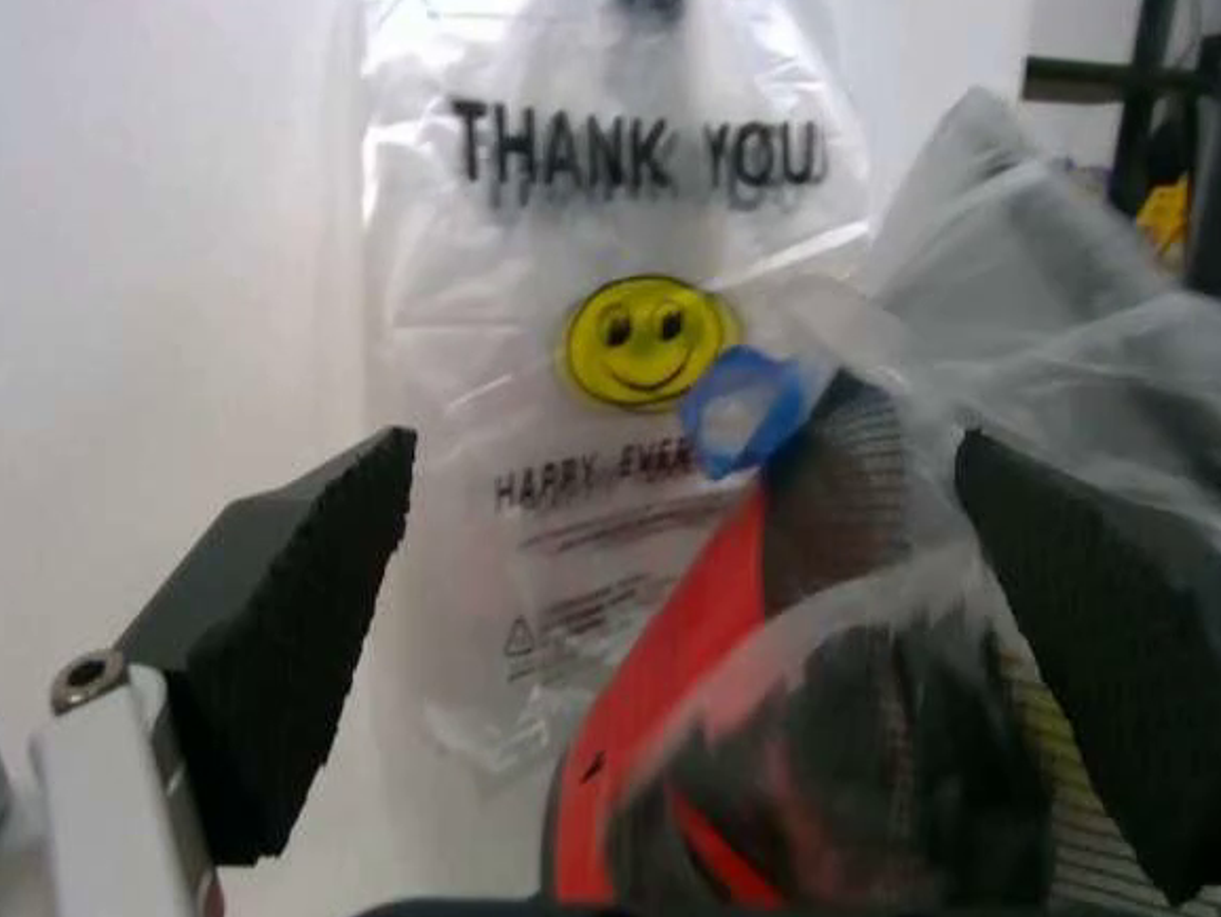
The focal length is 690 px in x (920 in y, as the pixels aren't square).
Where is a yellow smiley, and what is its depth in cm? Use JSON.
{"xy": [645, 334], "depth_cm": 42.0}
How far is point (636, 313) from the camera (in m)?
0.41
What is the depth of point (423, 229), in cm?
33.9
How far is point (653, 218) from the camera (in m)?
0.41
